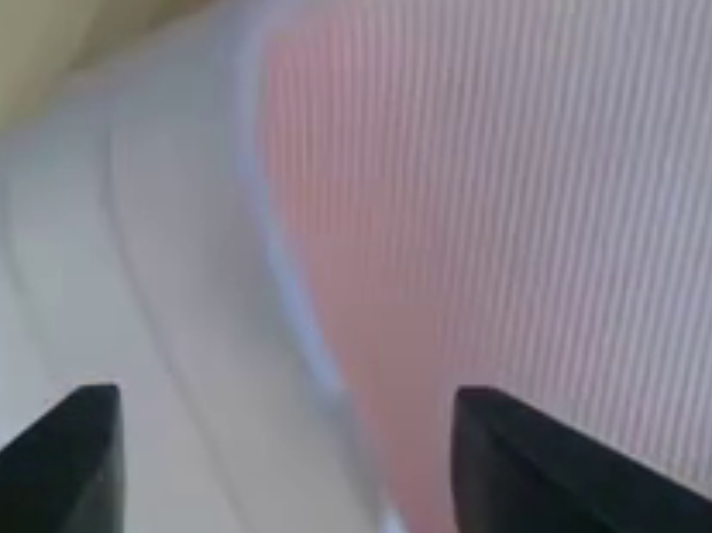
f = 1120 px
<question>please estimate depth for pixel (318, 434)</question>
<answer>Approximately 14.5 cm.</answer>
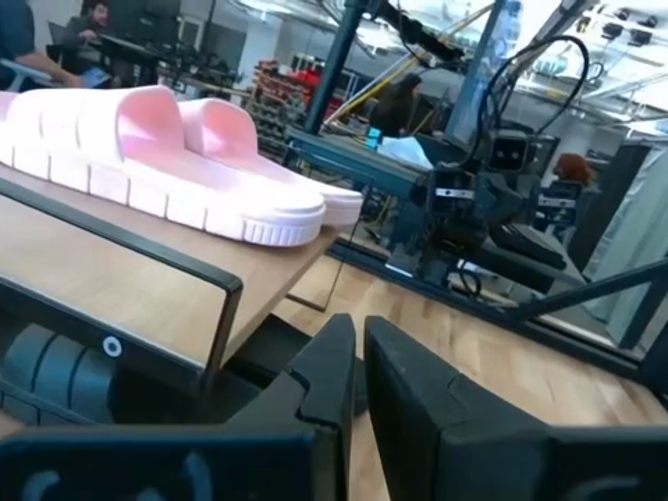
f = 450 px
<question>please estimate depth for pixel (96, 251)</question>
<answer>Approximately 21.6 cm.</answer>
